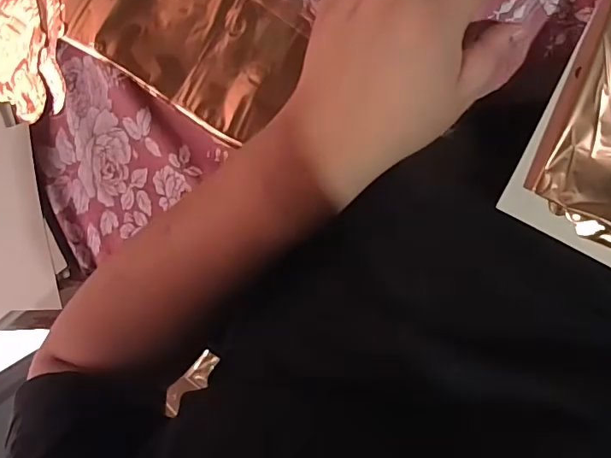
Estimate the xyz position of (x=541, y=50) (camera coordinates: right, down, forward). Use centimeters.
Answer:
(15.1, -11.6, 30.2)

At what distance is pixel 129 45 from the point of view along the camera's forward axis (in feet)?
1.263

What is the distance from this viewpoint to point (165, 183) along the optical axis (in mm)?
402

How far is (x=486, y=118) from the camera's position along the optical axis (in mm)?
312

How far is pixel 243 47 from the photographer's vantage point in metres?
0.364

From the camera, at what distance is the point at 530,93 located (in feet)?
1.006

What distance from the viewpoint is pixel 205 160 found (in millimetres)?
388

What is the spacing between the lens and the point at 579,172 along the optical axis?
0.274m

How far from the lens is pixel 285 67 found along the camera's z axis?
1.170 ft

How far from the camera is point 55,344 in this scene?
33.3 centimetres
